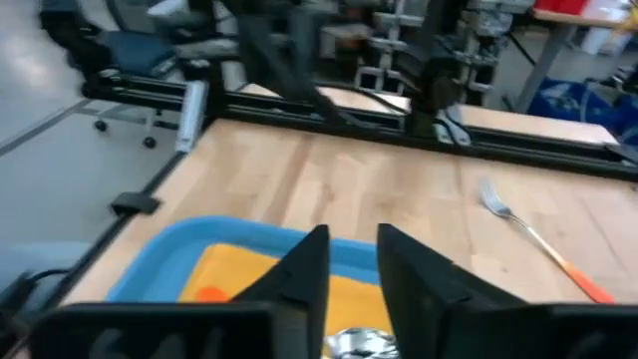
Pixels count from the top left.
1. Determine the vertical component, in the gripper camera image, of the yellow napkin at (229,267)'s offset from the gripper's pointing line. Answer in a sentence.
Aligning the fingers with the yellow napkin, as seen in the wrist camera, takes a vertical move of 15 cm down.
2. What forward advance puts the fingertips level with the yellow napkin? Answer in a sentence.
The gripper's remaining advance to be level with the yellow napkin is 19 cm.
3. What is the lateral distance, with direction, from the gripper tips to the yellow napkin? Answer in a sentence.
Measured left/right from the fingertips, the yellow napkin sits 11 cm to the left.
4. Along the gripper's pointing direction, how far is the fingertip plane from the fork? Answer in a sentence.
Along the tool axis, the fork sits beyond the tool tip by 19 cm.
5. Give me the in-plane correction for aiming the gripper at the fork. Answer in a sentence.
Along its own axes, the gripper should go toward the fork by 29 cm to the right and 19 cm down.
